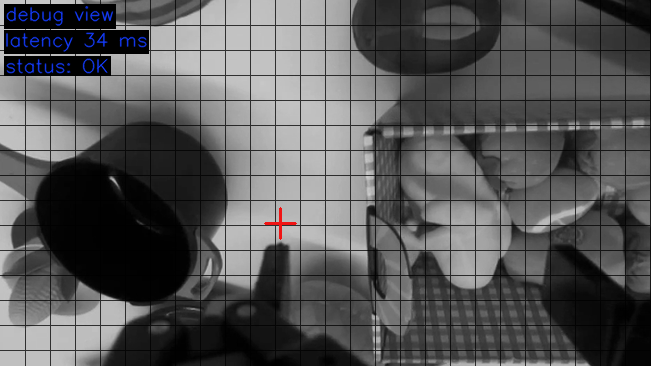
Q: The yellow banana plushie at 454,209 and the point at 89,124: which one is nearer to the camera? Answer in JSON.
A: {"estimate": "yellow banana plushie at 454,209"}
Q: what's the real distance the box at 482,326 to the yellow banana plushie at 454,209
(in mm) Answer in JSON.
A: {"estimate_mm": 108}
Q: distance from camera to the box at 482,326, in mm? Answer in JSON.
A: {"estimate_mm": 375}
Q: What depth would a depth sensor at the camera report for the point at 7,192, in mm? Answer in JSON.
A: {"estimate_mm": 428}
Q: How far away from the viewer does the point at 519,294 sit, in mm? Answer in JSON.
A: {"estimate_mm": 395}
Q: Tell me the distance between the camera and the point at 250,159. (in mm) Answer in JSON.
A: {"estimate_mm": 398}
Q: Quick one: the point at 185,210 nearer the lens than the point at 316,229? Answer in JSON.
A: {"estimate": true}
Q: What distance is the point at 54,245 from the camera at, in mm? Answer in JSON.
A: {"estimate_mm": 356}
